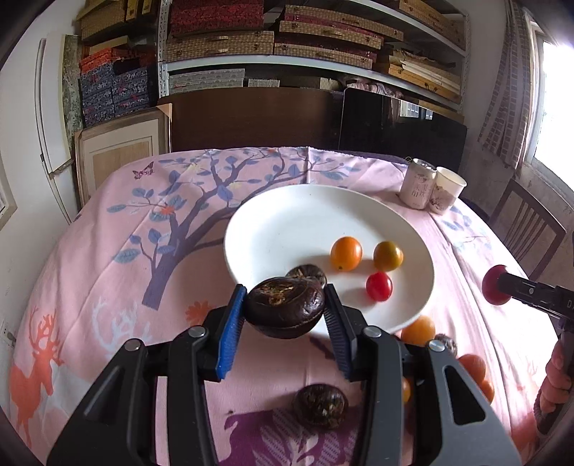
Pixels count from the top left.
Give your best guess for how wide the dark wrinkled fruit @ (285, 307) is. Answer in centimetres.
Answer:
About 3.7 centimetres
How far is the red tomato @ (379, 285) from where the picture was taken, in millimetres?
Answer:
About 205 millimetres
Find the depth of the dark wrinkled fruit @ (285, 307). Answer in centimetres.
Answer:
About 9.8 centimetres
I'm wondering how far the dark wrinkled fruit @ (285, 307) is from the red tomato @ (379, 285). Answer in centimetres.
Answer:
About 14.4 centimetres
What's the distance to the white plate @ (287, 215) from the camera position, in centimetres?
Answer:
About 31.3 centimetres
